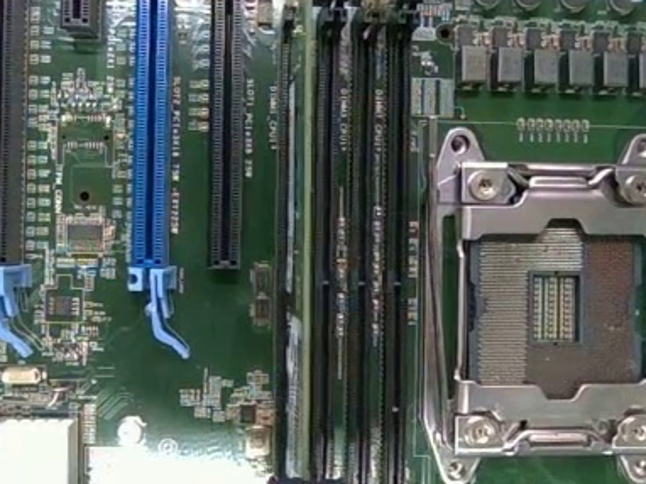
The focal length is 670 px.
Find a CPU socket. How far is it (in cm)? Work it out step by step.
Pixel: (555, 312)
Opposite edges: (561, 165), (561, 454)
Size in pixels = 454 - 165 = 289 px
Physical size ≈ 8.3 cm
Distance = focal length × physical size / size in pixels = 670 × 8.3 / 289 = 19.2 cm
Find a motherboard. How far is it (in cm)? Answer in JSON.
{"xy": [220, 168], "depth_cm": 18.8}
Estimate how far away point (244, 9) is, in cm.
19.0
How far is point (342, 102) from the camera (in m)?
0.19
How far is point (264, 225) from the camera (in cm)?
19.0
